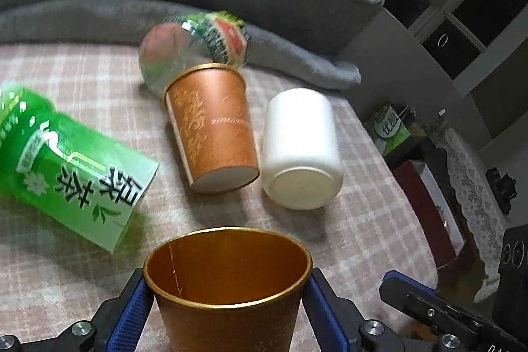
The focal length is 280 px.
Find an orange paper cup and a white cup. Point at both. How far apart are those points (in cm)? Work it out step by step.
Orange paper cup: pixel (206, 105), depth ≈ 19.1 cm
White cup: pixel (300, 155), depth ≈ 20.6 cm
Gap across the image ≈ 7.7 cm
Depth gap = 20.6 - 19.1 = 1.5 cm
Total distance = sqrt(gap across the image^2 + depth gap^2) = sqrt(7.7^2 + 1.5^2) = 7.8 cm
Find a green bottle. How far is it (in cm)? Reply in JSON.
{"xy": [29, 150], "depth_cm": 11.6}
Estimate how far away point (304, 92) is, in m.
0.25
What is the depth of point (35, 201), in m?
0.13
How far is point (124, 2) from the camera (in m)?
0.24
